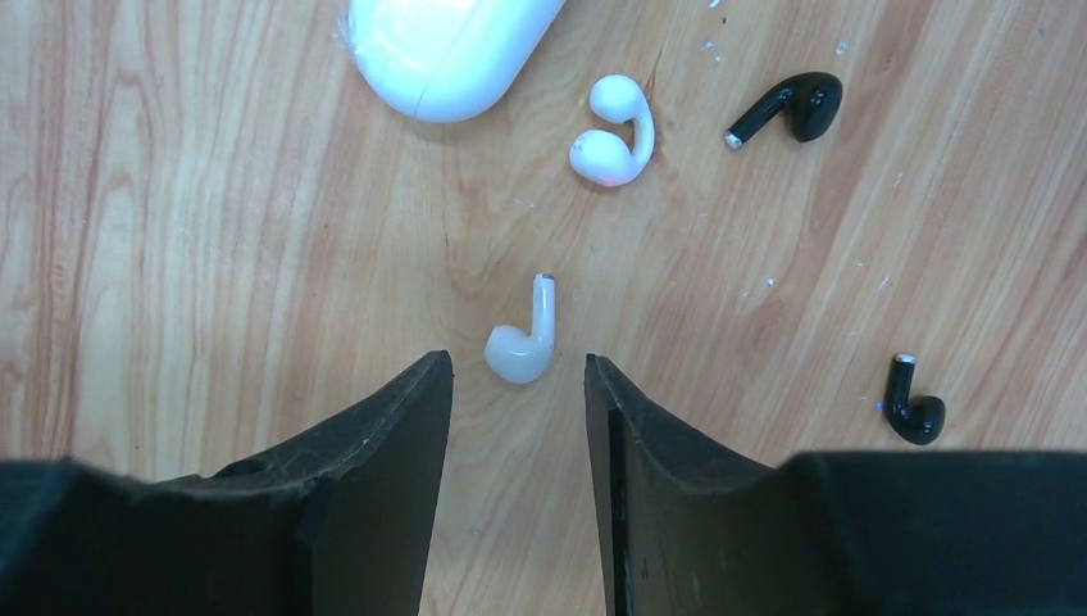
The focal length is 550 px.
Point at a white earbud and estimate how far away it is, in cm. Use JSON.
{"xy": [609, 166], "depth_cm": 14.2}
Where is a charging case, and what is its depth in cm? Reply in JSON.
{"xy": [442, 50], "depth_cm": 11.9}
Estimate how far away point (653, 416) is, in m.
0.099
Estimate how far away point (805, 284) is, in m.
0.175
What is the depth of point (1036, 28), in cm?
16.3
